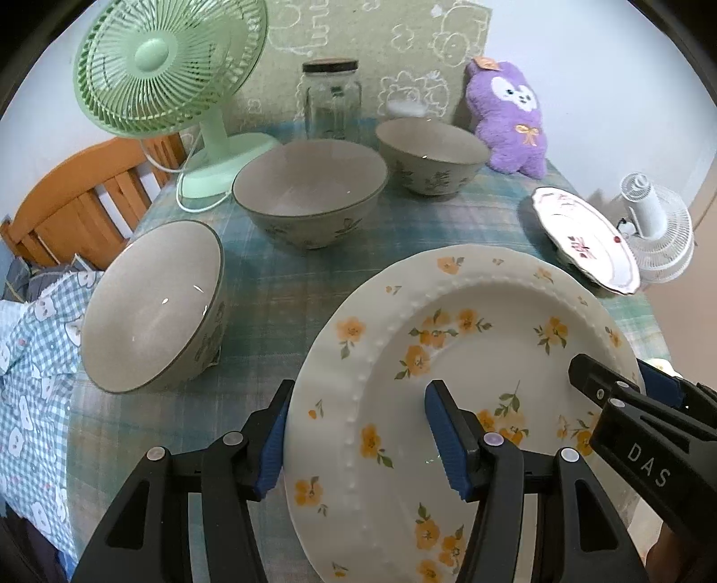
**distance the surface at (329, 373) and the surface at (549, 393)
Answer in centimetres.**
12.1

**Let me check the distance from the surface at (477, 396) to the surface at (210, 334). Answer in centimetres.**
14.2

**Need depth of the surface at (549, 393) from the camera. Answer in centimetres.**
12.3

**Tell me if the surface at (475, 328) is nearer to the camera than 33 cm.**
yes

